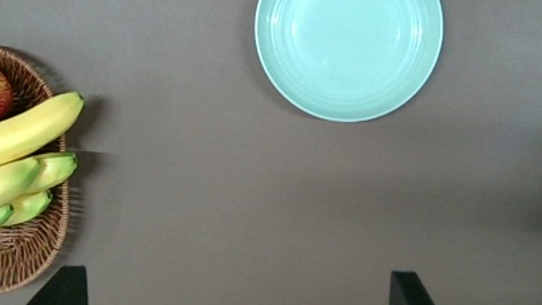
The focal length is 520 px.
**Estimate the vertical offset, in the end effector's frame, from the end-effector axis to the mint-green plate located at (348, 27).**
up 0.112 m

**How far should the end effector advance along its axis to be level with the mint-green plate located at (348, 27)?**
approx. 0.409 m

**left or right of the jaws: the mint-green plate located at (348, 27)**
right

